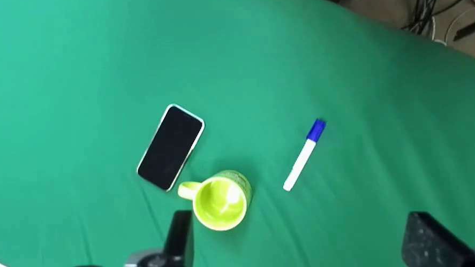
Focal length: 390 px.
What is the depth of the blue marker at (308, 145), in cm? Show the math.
Real size ≈ 13.4 cm
Opposite edges: (286, 190), (322, 120)
Apparent size = √((322 - 286)² + (190 - 120)²) = 79 px
Depth = focal length × real size / apparent size = 390 × 13.4 / 79 = 66.2 cm
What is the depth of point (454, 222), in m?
0.654
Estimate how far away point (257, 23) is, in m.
0.655
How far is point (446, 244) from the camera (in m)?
0.130
